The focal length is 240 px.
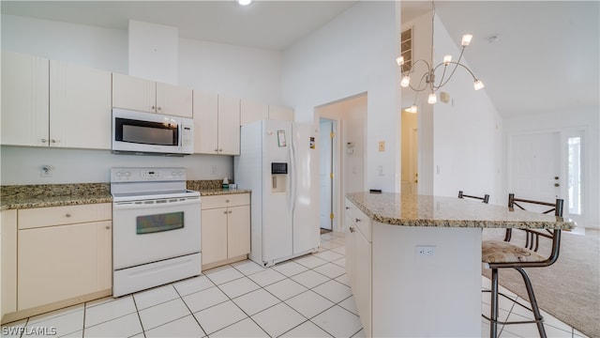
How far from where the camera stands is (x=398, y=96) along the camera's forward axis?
2.55 metres

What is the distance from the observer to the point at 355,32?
295cm

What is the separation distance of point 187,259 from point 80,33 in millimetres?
2739

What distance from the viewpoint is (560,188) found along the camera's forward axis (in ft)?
17.9

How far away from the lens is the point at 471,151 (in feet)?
13.9

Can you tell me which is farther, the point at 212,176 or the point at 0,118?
the point at 212,176

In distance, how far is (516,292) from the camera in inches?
86.5

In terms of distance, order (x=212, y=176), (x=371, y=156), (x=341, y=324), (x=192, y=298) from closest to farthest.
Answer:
(x=341, y=324) < (x=192, y=298) < (x=371, y=156) < (x=212, y=176)

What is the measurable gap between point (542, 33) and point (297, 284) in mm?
4527

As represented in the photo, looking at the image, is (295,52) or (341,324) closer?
(341,324)

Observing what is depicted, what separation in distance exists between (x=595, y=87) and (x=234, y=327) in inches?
272

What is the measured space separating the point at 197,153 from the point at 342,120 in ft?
8.69

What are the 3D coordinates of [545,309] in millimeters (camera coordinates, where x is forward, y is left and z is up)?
(1959, -2024, -1157)

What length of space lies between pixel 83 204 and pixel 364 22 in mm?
3437

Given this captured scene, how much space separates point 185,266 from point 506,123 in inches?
321

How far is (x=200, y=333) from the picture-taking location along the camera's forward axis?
168cm

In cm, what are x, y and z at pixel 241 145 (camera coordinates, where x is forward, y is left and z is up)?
(325, 80, 31)

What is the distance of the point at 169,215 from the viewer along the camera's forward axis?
7.91 ft

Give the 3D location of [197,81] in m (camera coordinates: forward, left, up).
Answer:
(3.33, 1.44, 1.23)

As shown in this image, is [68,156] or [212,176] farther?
[212,176]

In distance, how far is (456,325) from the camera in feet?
4.33

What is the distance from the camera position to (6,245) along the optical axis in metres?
1.75

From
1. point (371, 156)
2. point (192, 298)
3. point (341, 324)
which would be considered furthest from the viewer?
point (371, 156)
